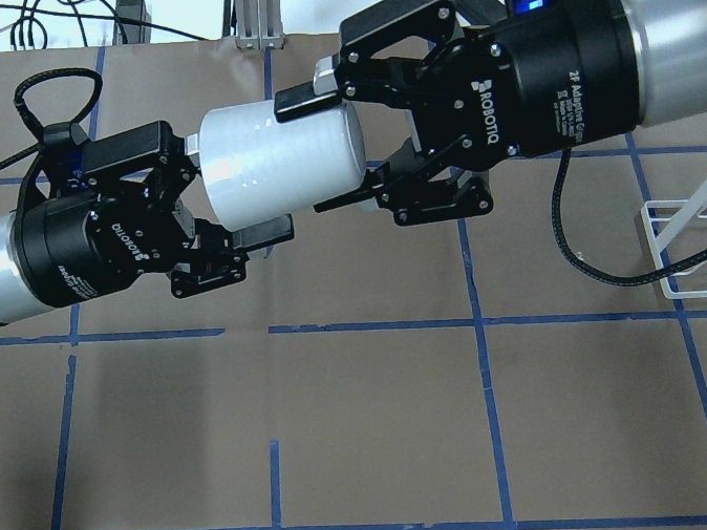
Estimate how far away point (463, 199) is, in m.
0.441
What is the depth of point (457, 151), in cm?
40.8
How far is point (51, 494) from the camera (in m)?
0.815
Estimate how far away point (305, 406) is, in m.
0.840
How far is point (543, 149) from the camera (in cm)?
38.9
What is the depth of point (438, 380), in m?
0.844
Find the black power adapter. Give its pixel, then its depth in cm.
(133, 7), 120.9 cm
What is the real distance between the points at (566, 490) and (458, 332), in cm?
21.1
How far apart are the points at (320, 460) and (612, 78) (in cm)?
53.9
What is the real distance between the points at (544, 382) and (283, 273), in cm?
33.2
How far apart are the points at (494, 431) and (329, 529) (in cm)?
21.6
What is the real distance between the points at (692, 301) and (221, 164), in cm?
70.3
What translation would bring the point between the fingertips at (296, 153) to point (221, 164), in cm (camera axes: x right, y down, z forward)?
-4.4, 1.1, -2.1
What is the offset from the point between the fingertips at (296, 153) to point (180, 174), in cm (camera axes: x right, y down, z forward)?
-7.1, 0.9, 1.6
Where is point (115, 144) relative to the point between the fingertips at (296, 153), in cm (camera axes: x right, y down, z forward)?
-11.1, -1.0, 1.6
